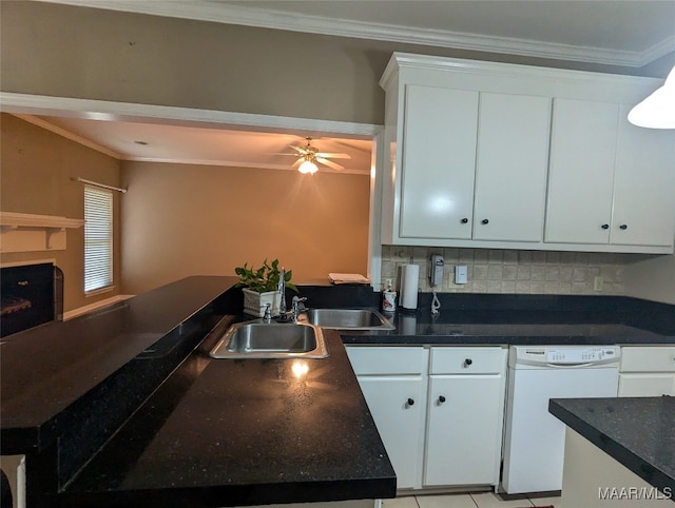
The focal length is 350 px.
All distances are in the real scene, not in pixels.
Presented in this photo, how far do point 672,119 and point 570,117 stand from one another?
44.8 inches

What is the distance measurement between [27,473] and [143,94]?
2.01 m

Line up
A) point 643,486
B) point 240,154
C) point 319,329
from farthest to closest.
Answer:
1. point 240,154
2. point 319,329
3. point 643,486

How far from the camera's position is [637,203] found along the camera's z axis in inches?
83.7

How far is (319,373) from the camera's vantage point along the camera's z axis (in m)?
1.22

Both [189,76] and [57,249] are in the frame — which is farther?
[57,249]

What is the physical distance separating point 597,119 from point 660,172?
0.52 m

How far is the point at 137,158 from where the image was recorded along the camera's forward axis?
536cm

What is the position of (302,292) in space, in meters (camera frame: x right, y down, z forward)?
(-0.23, 0.25, 2.27)

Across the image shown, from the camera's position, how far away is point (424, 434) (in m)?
1.80

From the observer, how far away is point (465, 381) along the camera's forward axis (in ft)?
5.89

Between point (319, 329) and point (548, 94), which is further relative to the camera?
point (548, 94)

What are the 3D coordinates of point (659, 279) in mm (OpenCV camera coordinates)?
(2098, 168, 2287)

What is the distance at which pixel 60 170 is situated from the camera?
4.08m

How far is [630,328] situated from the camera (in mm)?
2008

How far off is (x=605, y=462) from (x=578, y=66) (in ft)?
8.13

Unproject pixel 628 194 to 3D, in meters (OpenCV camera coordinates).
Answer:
(1.75, -0.36, 2.12)

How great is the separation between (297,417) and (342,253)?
4.94 m

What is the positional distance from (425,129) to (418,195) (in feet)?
1.22

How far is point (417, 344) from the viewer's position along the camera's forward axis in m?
1.76

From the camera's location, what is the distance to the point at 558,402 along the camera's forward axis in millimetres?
1027

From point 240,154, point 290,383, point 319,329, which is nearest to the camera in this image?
point 290,383
